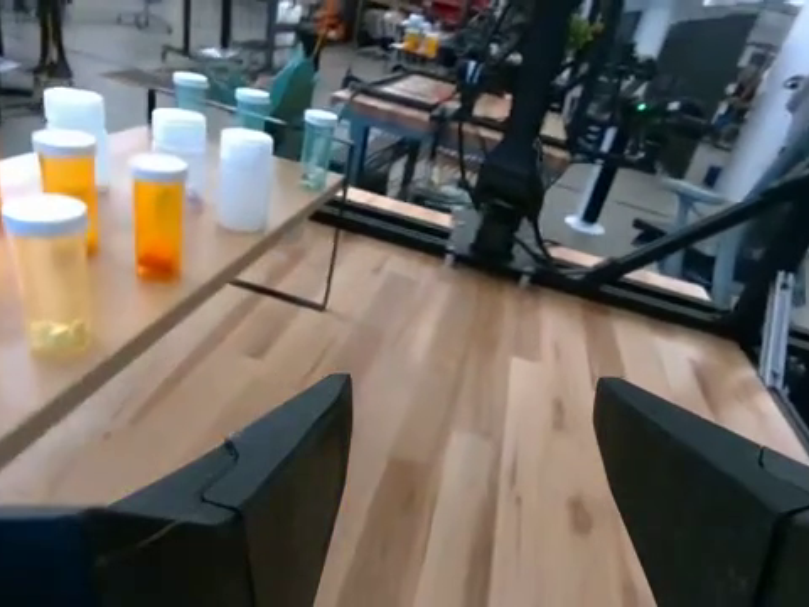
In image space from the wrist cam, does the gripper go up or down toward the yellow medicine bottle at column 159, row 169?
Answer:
Up
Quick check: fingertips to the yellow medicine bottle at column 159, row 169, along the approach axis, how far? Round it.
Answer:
18 centimeters
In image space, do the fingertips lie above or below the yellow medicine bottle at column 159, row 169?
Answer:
Below
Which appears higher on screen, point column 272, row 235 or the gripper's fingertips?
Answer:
Point column 272, row 235
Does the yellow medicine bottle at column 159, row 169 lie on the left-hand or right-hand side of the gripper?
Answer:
Left
